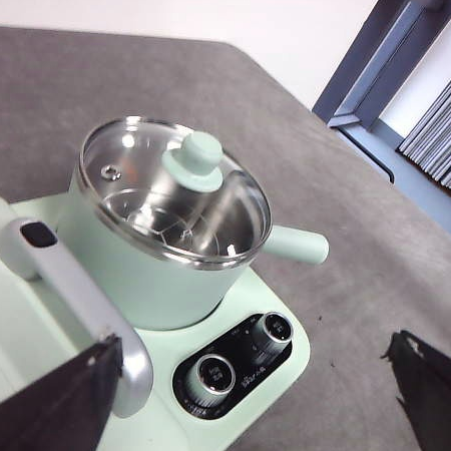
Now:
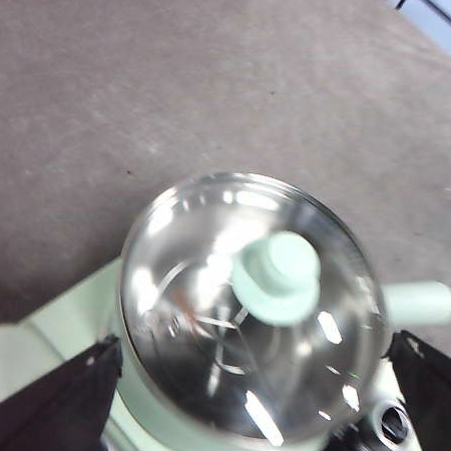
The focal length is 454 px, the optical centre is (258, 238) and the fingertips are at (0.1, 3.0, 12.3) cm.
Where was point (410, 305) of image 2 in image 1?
[289, 240]
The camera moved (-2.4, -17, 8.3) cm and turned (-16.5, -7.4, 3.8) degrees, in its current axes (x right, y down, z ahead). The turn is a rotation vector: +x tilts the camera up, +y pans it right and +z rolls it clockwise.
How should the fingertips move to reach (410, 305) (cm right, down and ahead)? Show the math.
Same point in image 1: (289, 240)
Lens distortion: small
Without the rotation = (289, 240) rotated by (16.5, 7.4, -3.8) degrees = (347, 100)
Disparity in y = 100 - 305 = -205 px
Pixels from centre = 100 - 238 = -138 px
Depth = (focal length * move down - pixels from centre * move ahead) / disparity = (454 * (-17) - (-138) * 8.3) / (-205) = (-7718 - (-1145.4)) / (-205) = -6572.6 / (-205) = 32.1 cm
Right of the camera = (x - centre x) * depth / focal length = (410 - 258) * 32.1 / 454 = 10.7 cm
Down from the camera = (y - centre y) * depth / focal length = (305 - 238) * 32.1 / 454 = 4.7 cm
Offset = (right, down, depth) - fingertips = (10.7, 4.7, 32.1) - (0.1, 3.0, 12.3) = (10.6, 1.7, 19.8) cm
Is that point where the fingertips would close? no
